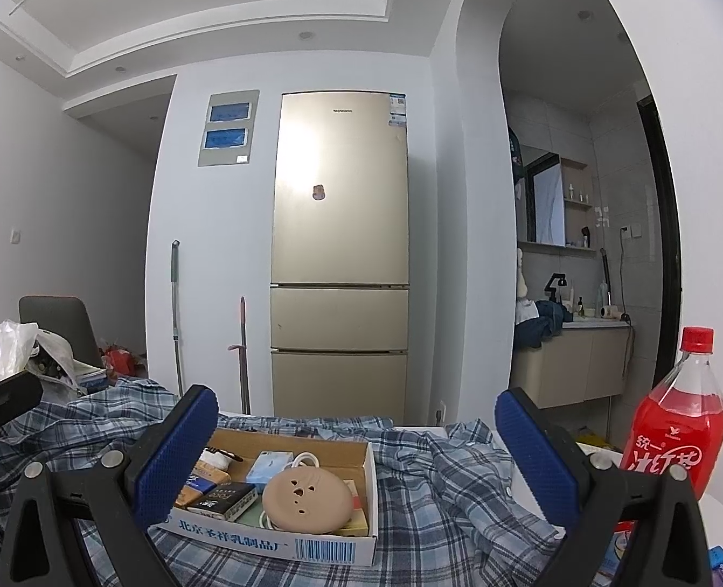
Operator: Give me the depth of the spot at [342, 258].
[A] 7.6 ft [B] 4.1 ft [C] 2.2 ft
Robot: [B]
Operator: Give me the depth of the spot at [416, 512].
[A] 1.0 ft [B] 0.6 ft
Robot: [A]
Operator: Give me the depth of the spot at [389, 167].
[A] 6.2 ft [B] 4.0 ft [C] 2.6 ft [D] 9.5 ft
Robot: [B]
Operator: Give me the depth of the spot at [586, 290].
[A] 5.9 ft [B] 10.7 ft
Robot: [A]
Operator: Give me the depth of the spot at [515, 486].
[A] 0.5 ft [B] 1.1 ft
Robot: [B]
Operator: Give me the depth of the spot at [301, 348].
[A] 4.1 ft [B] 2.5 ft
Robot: [A]
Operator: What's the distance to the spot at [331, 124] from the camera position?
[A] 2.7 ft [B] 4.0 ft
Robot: [B]
